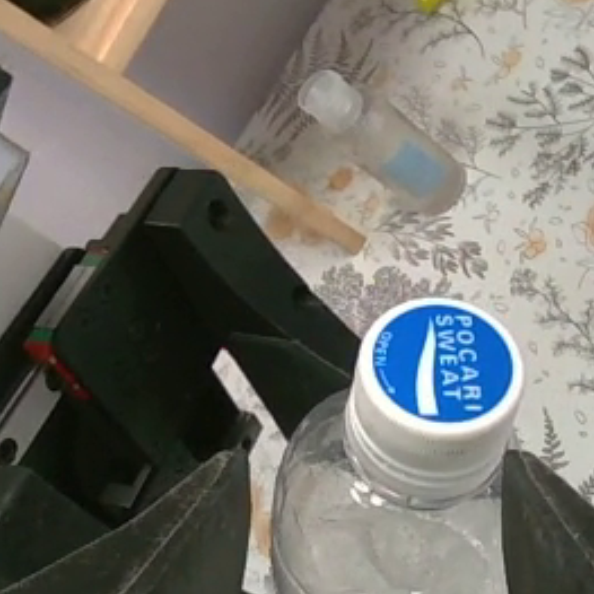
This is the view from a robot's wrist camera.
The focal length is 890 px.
Looking from the bottom of the picture upward, is the bottle cap near (434,396) seen earlier than the blue-labelled bottle near (389,491)?
no
Taking image rows numbered from the top, is the row of the blue-labelled bottle near (389,491) minus the row of the bottle cap near (434,396) positive or negative?
positive
